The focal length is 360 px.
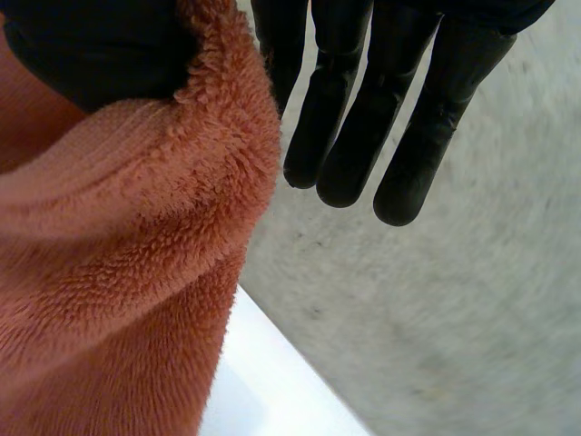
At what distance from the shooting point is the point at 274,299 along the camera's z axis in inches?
26.05

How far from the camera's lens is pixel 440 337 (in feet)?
1.817

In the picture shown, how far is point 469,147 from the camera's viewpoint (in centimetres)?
54.4

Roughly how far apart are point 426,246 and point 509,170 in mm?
164

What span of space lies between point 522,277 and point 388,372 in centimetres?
25.3

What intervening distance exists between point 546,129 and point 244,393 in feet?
1.820

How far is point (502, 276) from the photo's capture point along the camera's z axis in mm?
524

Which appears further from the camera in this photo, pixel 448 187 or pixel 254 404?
pixel 448 187

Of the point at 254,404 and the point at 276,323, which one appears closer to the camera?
the point at 254,404

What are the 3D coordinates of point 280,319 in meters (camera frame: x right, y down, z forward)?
(-0.012, 0.191, 0.656)

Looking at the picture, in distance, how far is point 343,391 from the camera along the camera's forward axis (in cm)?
60.9

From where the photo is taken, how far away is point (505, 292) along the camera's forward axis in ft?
1.713

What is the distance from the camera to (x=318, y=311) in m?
0.630

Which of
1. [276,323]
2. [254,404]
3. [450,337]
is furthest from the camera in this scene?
[276,323]

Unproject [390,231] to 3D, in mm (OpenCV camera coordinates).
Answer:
(169, 26, 586)

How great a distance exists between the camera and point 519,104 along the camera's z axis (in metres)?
0.520

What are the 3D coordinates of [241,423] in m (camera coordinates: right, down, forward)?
(-0.053, 0.245, 0.416)

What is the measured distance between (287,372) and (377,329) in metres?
0.163

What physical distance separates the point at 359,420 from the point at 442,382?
153 mm

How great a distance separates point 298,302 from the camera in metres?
0.644

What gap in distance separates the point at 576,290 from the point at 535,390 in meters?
0.154

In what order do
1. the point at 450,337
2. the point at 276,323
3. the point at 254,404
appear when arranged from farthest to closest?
the point at 276,323
the point at 450,337
the point at 254,404

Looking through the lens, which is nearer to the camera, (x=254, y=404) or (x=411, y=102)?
(x=254, y=404)
